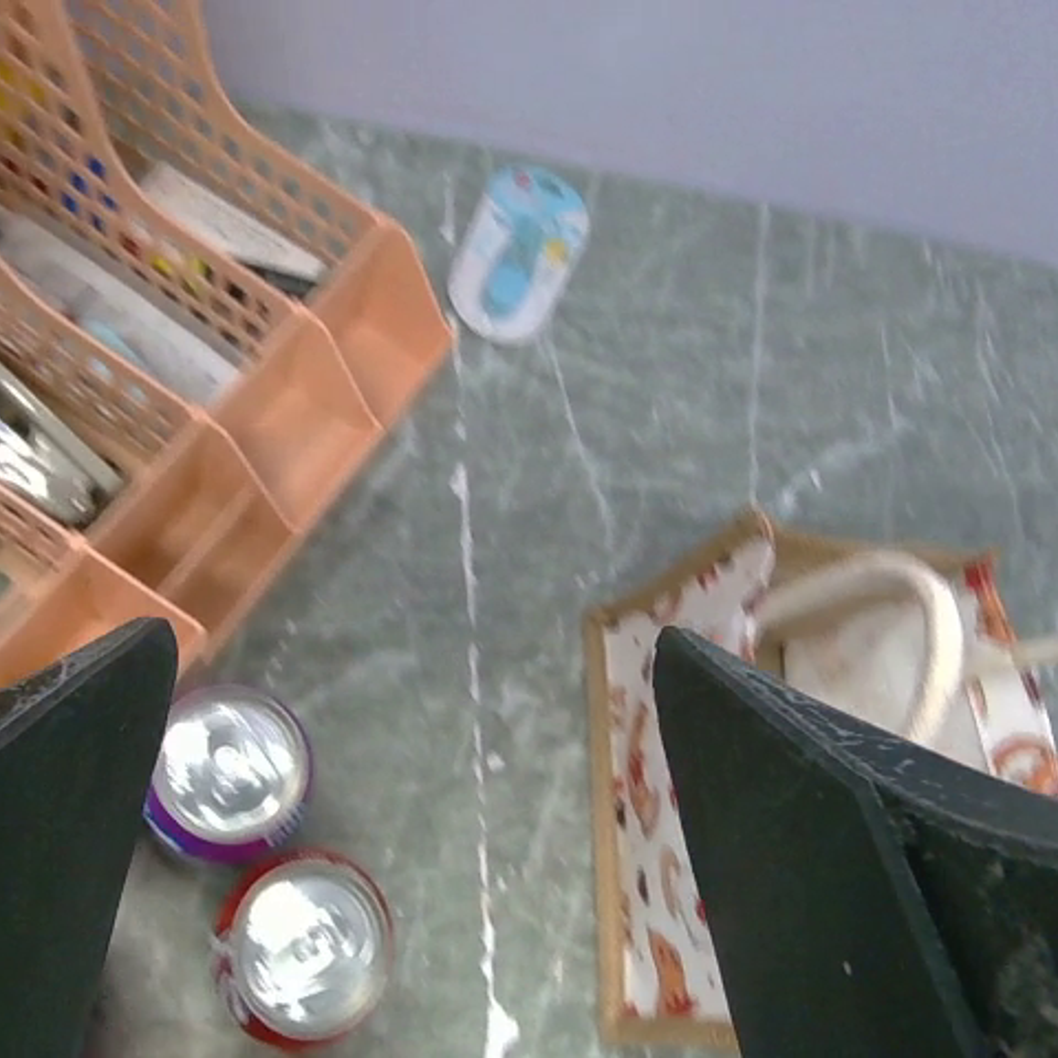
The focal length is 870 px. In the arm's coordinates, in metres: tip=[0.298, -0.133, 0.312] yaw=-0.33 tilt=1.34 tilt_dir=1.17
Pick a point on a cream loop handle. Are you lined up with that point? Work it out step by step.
Cream loop handle: pixel (940, 618)
Going straight down, the gripper lands at: (283, 807)
Error right in the picture ≈ 0.164 m
Error up in the picture ≈ 0.039 m
Picture right, in the arm's axes = (cos(yaw), sin(yaw)) = (cos(-0.33), sin(-0.33)) = (0.946, -0.324)
Picture up, in the arm's axes = (-sin(yaw), cos(yaw)) = (0.324, 0.946)
Move = error right × picture right + error up × picture up = 0.164 × (0.946, -0.324) + 0.039 × (0.324, 0.946) = (0.168, -0.016) m
Target = tip + move = (0.298, -0.133) + (0.168, -0.016) = (0.466, -0.149) m
Length of the move = √(0.168² + (-0.016)²) = 0.169 m
Lined up (within 0.02 m)? 0.169 ≥ 0.02, so no
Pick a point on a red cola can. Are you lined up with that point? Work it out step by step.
Red cola can: pixel (303, 948)
Going straight down, the gripper lands at: (283, 807)
Error right in the picture ≈ 0.010 m
Error up in the picture ≈ -0.046 m
Picture right, in the arm's axes = (cos(yaw), sin(yaw)) = (cos(-0.33), sin(-0.33)) = (0.946, -0.324)
Picture up, in the arm's axes = (-sin(yaw), cos(yaw)) = (0.324, 0.946)
Move = error right × picture right + error up × picture up = 0.010 × (0.946, -0.324) + (-0.046) × (0.324, 0.946) = (-0.005, -0.047) m
Target = tip + move = (0.298, -0.133) + (-0.005, -0.047) = (0.293, -0.180) m
Length of the move = √((-0.005)² + (-0.047)²) = 0.047 m
Lined up (within 0.02 m)? 0.047 ≥ 0.02, so no
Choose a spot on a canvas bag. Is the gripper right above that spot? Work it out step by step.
Canvas bag: pixel (891, 633)
Going straight down, the gripper lands at: (283, 807)
Error right in the picture ≈ 0.258 m
Error up in the picture ≈ 0.083 m
Picture right, in the arm's axes = (cos(yaw), sin(yaw)) = (cos(-0.33), sin(-0.33)) = (0.946, -0.324)
Picture up, in the arm's axes = (-sin(yaw), cos(yaw)) = (0.324, 0.946)
Move = error right × picture right + error up × picture up = 0.258 × (0.946, -0.324) + 0.083 × (0.324, 0.946) = (0.271, -0.005) m
Target = tip + move = (0.298, -0.133) + (0.271, -0.005) = (0.569, -0.138) m
Length of the move = √(0.271² + (-0.005)²) = 0.271 m
Lined up (within 0.02 m)? 0.271 ≥ 0.02, so no
